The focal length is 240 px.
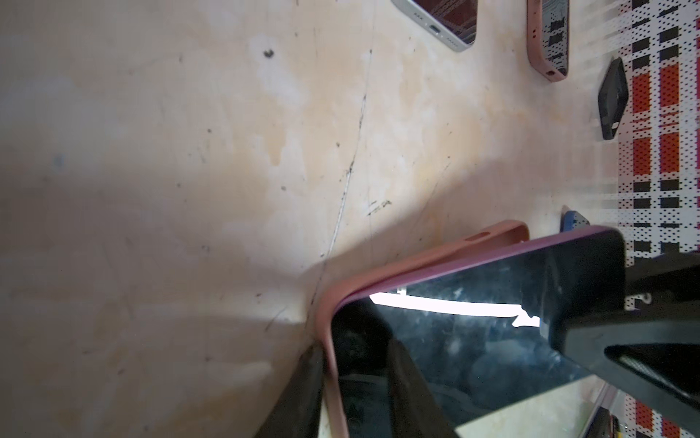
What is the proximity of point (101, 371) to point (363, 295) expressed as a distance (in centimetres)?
7.6

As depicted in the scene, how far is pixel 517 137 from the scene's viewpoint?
20.4 centimetres

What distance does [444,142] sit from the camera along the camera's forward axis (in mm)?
145

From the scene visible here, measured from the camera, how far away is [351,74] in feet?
0.350

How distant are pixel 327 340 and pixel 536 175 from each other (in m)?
0.241

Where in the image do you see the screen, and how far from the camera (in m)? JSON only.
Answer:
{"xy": [473, 341], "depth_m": 0.111}

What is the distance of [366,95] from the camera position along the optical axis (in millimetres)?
112

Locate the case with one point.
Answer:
[492, 234]

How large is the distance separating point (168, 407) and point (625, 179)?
752 mm

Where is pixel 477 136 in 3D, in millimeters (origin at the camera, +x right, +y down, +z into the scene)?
(83, -51, 166)

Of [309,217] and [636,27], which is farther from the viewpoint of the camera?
[636,27]

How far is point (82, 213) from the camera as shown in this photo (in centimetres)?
6.1

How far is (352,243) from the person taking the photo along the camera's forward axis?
0.108 m

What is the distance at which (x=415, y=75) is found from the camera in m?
0.130

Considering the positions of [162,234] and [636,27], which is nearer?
[162,234]

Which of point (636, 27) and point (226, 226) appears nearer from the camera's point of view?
point (226, 226)

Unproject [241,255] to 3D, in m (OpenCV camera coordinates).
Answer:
(-0.038, 0.012, 0.082)

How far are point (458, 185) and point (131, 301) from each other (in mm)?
157

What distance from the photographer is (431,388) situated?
0.356ft
